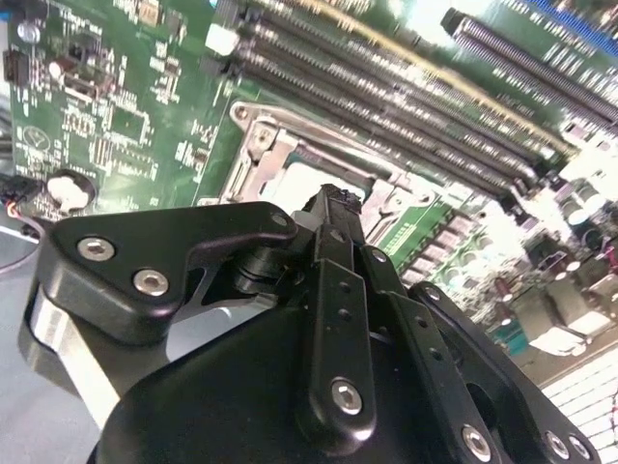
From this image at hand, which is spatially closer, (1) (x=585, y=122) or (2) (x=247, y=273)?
(2) (x=247, y=273)

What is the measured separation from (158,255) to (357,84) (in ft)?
0.36

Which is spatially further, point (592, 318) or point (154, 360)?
point (592, 318)

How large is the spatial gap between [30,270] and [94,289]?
6.98 inches

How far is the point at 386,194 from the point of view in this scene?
0.18 meters

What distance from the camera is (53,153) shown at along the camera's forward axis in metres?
0.18

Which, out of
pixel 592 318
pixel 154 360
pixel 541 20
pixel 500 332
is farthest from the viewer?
pixel 500 332

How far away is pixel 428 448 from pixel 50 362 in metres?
0.07

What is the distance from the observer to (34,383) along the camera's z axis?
0.551ft

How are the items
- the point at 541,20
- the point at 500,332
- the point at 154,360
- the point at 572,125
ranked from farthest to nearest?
the point at 500,332 → the point at 572,125 → the point at 541,20 → the point at 154,360

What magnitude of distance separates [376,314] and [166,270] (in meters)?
0.06

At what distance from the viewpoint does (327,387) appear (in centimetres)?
6.2

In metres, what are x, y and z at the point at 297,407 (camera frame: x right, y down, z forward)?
(-0.002, 0.029, 0.063)

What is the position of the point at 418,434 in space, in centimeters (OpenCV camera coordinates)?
(2.0, 3.7, 6.9)

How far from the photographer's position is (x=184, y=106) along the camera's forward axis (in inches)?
6.52

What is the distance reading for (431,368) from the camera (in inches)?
3.03

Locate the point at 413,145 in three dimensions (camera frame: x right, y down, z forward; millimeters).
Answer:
(47, -37, 168)

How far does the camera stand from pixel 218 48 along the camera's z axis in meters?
0.13

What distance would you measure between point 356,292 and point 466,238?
13.1 cm

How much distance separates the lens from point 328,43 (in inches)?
5.63

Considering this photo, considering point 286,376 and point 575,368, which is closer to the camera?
point 286,376

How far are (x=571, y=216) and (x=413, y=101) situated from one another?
0.10m

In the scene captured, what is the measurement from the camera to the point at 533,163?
166mm
